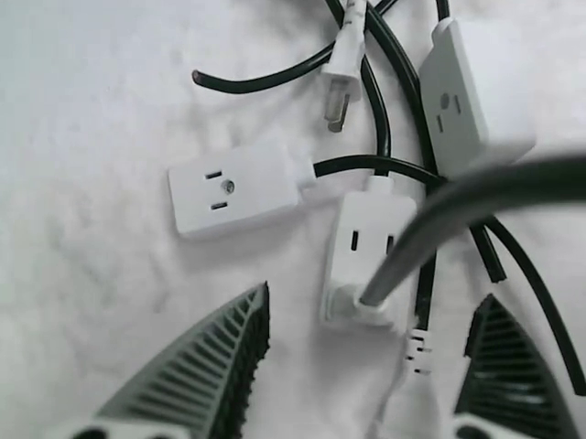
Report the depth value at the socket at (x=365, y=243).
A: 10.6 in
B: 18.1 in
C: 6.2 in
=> C
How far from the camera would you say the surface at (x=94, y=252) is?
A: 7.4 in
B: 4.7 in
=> A
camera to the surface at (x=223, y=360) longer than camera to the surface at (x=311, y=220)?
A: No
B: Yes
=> A
